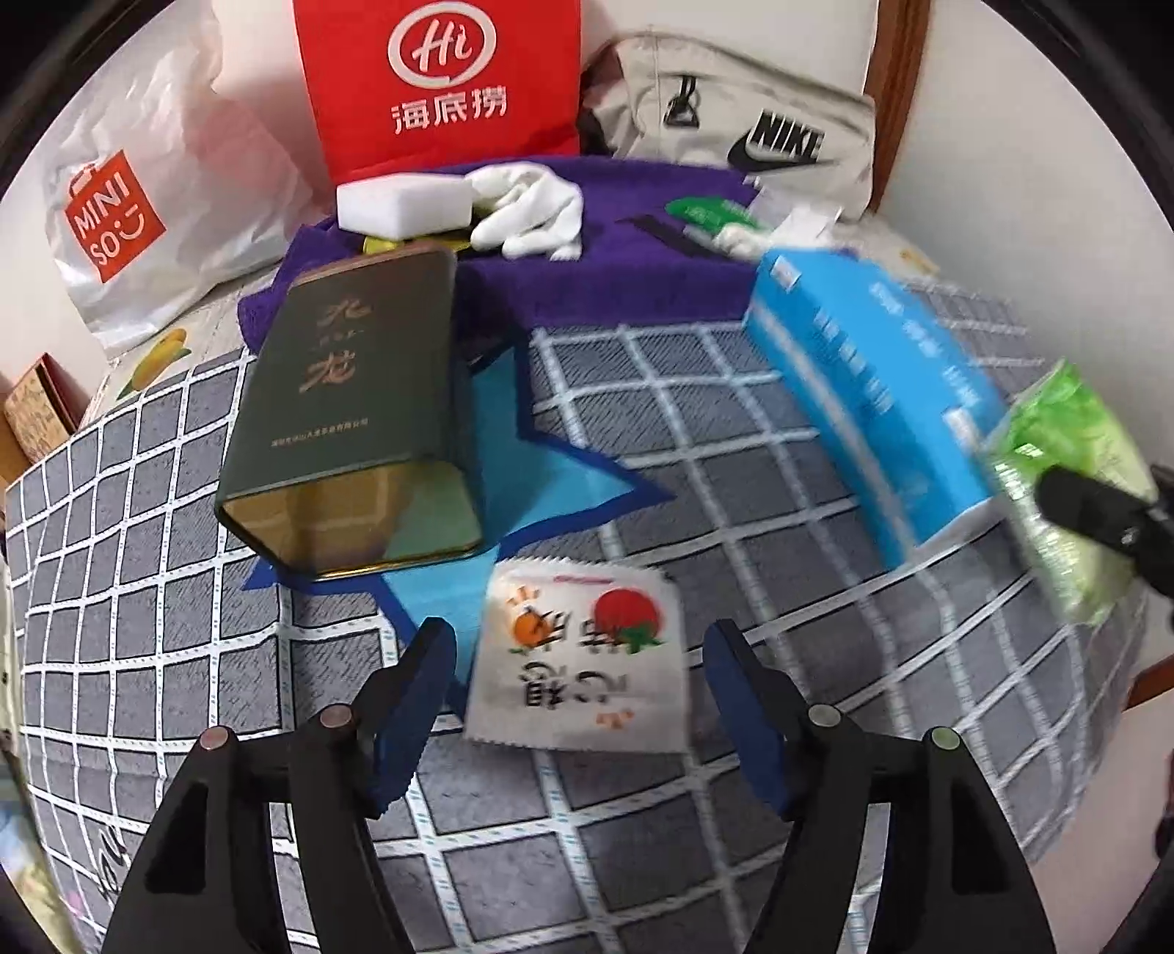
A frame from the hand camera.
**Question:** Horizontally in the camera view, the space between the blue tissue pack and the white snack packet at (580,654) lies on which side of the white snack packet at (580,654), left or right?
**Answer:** Right

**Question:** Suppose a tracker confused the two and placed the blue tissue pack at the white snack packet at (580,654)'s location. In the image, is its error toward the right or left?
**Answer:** Left

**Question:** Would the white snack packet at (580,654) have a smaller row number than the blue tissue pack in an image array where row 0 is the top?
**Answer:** No

